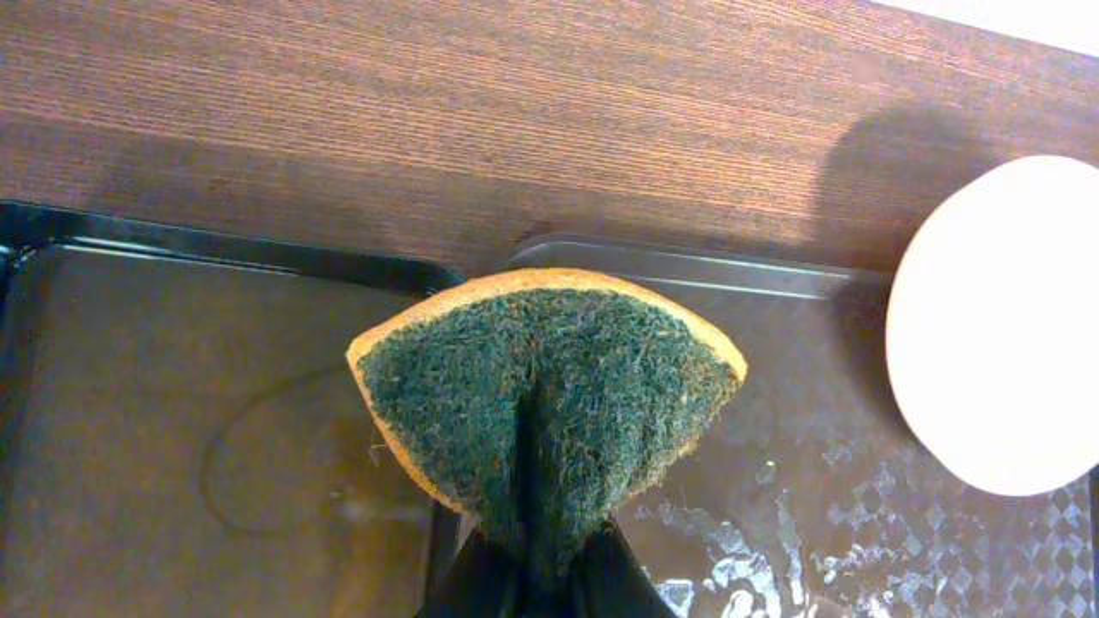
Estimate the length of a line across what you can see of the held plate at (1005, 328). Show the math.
True size ≈ 17.8 cm
Edges: (991, 170), (991, 491)
Size in pixels = 491 - 170 = 321 px
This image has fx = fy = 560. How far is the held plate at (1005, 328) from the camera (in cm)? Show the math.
Depth = focal length × true size / size in pixels = 560 × 17.8 / 321 = 31.1 cm
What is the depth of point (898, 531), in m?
0.311
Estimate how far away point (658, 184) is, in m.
0.298
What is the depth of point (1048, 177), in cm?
30.8
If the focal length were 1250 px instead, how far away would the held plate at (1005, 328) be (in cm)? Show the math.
Depth = focal length × true size / size in pixels = 1250 × 17.8 / 321 = 69.3 cm
